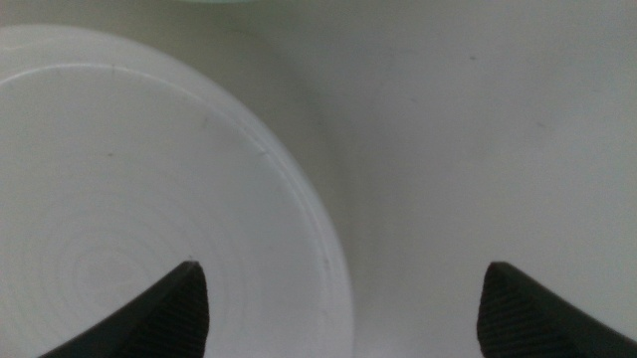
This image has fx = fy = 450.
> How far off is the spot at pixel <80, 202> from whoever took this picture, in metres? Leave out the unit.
0.172
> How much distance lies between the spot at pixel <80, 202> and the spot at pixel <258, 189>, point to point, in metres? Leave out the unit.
0.069
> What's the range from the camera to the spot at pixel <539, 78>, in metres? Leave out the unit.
0.148
